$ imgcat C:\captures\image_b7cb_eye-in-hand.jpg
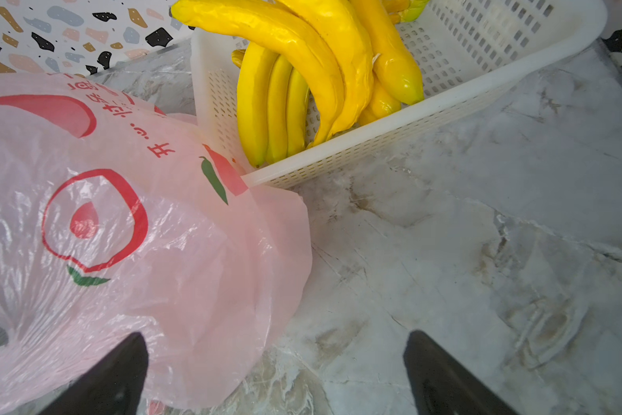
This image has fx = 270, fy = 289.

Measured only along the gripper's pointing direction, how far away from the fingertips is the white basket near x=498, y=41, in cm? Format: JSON {"estimate_cm": 24.2}
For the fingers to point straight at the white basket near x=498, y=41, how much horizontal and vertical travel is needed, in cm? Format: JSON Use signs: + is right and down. {"right_cm": 22.0, "down_cm": -9.7}
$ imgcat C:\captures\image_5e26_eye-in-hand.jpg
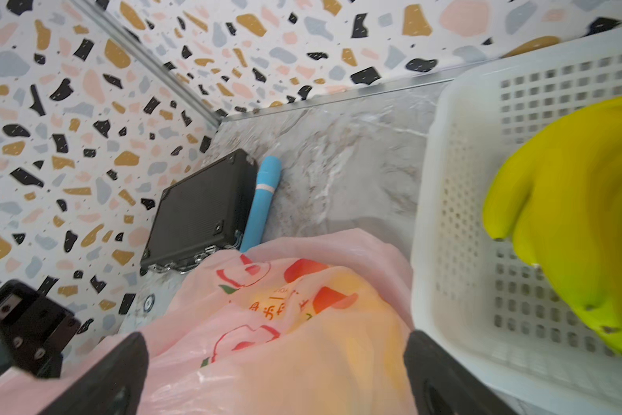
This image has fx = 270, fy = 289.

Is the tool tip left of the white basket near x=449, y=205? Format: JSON {"estimate": true}
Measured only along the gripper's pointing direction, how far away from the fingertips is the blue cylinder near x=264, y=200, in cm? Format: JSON {"estimate_cm": 37.9}
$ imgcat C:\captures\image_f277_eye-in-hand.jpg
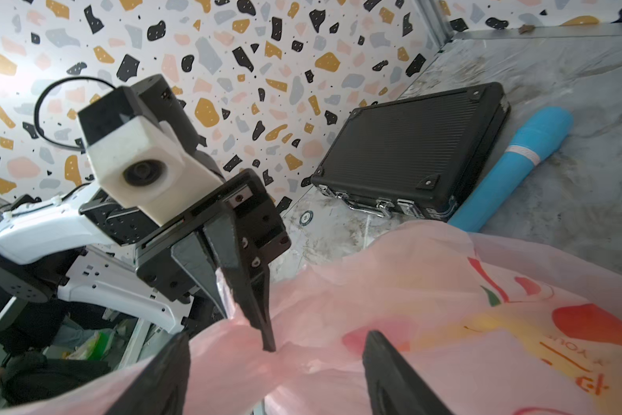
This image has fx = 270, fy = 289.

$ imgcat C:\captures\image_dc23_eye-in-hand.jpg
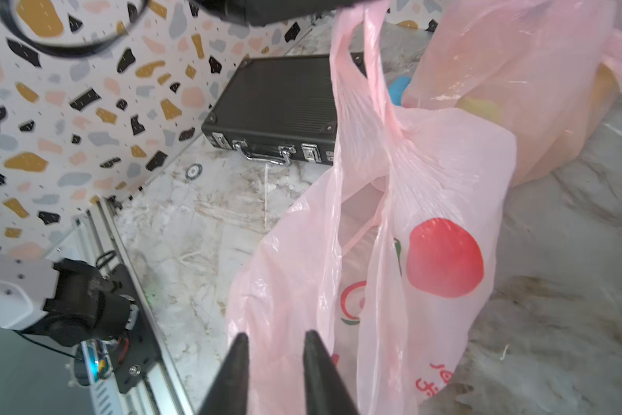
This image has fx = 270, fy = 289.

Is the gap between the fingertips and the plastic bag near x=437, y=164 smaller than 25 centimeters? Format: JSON {"estimate": true}
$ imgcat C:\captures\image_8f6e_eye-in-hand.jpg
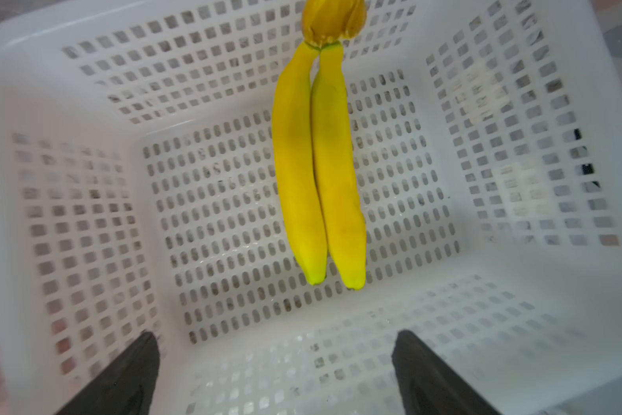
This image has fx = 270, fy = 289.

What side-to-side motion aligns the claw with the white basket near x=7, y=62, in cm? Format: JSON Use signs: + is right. {"right_cm": -15.3}
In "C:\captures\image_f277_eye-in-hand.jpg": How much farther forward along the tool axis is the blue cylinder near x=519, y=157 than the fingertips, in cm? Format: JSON {"estimate_cm": 25.3}
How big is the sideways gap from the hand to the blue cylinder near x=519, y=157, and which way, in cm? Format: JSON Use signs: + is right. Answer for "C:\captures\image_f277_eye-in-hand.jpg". {"right_cm": 29.7}
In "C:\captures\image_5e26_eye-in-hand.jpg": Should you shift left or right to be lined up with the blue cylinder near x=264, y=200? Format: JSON {"estimate": "left"}
